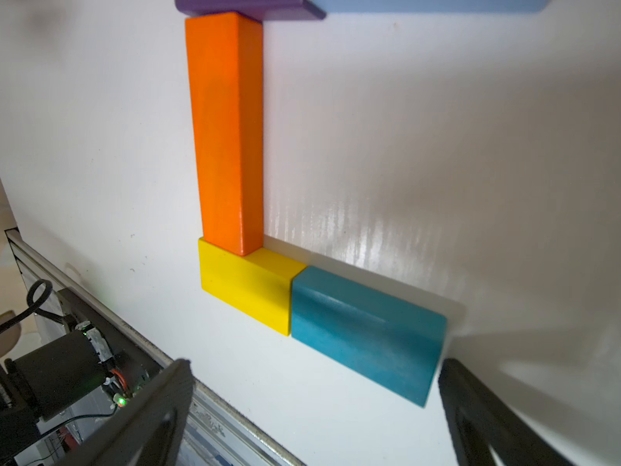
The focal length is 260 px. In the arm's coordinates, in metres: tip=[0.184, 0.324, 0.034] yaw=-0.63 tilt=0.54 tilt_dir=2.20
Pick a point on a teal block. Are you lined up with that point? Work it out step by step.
Teal block: pixel (366, 334)
Going straight down, the gripper lands at: (332, 347)
Error right in the picture ≈ 0.014 m
Error up in the picture ≈ 0.011 m
Picture right, in the arm's axes = (cos(yaw), sin(yaw)) = (cos(-0.63), sin(-0.63)) = (0.808, -0.589)
Picture up, in the arm's axes = (-sin(yaw), cos(yaw)) = (0.589, 0.808)
Move = error right × picture right + error up × picture up = 0.014 × (0.808, -0.589) + 0.011 × (0.589, 0.808) = (0.018, 0.001) m
Goal = tip + move = (0.184, 0.324) + (0.018, 0.001) = (0.202, 0.325) m
Length of the move = √(0.018² + 0.001²) = 0.018 m
Lined up (within 0.02 m)? 0.018 < 0.02, so yes
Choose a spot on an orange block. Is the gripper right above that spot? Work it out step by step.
Orange block: pixel (226, 133)
Going straight down, the gripper lands at: (332, 347)
Error right in the picture ≈ -0.050 m
Error up in the picture ≈ 0.080 m
Picture right, in the arm's axes = (cos(yaw), sin(yaw)) = (cos(-0.63), sin(-0.63)) = (0.808, -0.589)
Picture up, in the arm's axes = (-sin(yaw), cos(yaw)) = (0.589, 0.808)
Move = error right × picture right + error up × picture up = -0.050 × (0.808, -0.589) + 0.080 × (0.589, 0.808) = (0.007, 0.094) m
Goal = tip + move = (0.184, 0.324) + (0.007, 0.094) = (0.191, 0.418) m
Length of the move = √(0.007² + 0.094²) = 0.094 m
Lined up (within 0.02 m)? 0.094 ≥ 0.02, so no
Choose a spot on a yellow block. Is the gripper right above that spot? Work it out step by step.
Yellow block: pixel (246, 290)
Going straight down, the gripper lands at: (332, 347)
Error right in the picture ≈ -0.047 m
Error up in the picture ≈ 0.013 m
Picture right, in the arm's axes = (cos(yaw), sin(yaw)) = (cos(-0.63), sin(-0.63)) = (0.808, -0.589)
Picture up, in the arm's axes = (-sin(yaw), cos(yaw)) = (0.589, 0.808)
Move = error right × picture right + error up × picture up = -0.047 × (0.808, -0.589) + 0.013 × (0.589, 0.808) = (-0.030, 0.038) m
Goal = tip + move = (0.184, 0.324) + (-0.030, 0.038) = (0.154, 0.362) m
Length of the move = √((-0.030)² + 0.038²) = 0.048 m
Lined up (within 0.02 m)? 0.048 ≥ 0.02, so no
